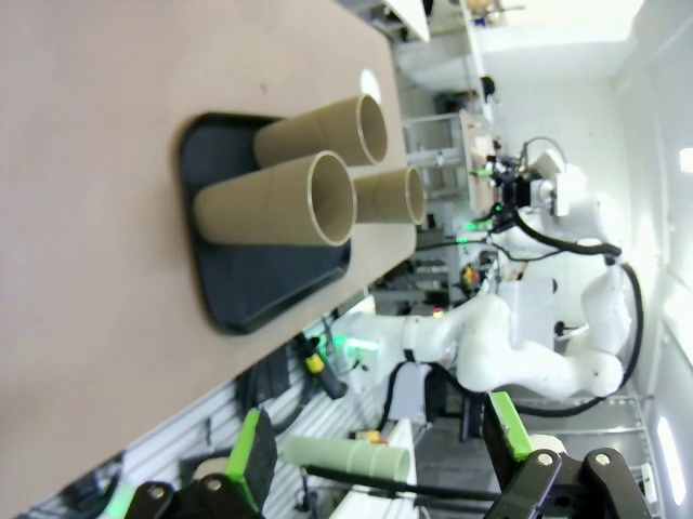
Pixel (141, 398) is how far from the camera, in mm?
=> 333mm.
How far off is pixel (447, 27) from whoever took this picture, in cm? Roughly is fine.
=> 348cm.
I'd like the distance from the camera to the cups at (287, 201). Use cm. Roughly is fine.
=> 33cm.
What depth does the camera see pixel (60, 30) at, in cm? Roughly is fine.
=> 24cm.
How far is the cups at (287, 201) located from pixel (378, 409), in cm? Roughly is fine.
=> 101cm.
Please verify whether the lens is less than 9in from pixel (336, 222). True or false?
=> False.
